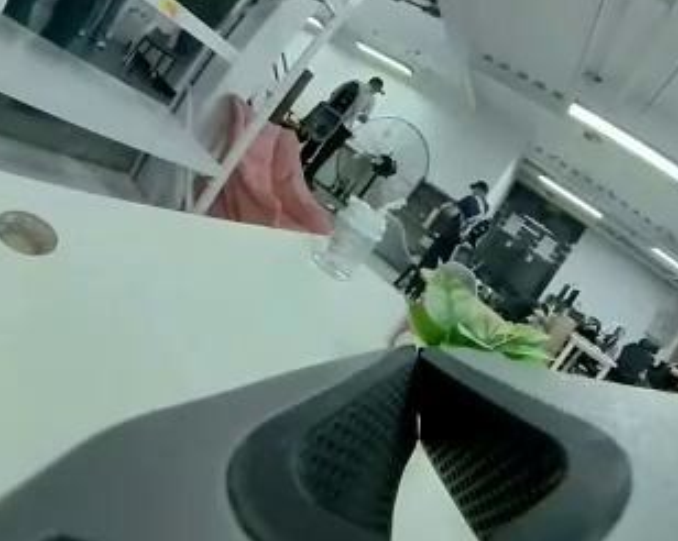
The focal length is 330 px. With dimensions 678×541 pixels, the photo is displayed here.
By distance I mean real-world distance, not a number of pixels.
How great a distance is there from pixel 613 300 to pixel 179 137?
5801 mm

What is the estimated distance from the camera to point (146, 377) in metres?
0.240

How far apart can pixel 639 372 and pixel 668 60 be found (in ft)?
12.401

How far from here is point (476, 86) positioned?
365.2 centimetres

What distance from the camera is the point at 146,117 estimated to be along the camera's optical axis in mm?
1192

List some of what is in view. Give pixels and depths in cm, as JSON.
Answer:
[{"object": "plant", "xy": [478, 317], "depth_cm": 33.6}]

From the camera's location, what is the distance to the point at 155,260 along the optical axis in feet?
1.163

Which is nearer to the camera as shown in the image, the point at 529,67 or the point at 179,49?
the point at 529,67

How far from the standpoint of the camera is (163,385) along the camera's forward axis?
0.802 feet

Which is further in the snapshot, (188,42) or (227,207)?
(188,42)

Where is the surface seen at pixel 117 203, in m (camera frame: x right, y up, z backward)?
(-0.271, 0.068, -0.380)

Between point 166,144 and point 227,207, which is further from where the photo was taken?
point 227,207

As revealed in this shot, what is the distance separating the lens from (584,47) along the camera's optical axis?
5.962ft

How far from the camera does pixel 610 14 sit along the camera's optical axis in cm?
132.7

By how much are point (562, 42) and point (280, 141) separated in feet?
8.219

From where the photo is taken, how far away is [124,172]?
1.673 metres

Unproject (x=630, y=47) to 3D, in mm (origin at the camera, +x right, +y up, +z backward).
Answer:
(2076, 1536, -1448)

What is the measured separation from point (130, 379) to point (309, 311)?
0.279m
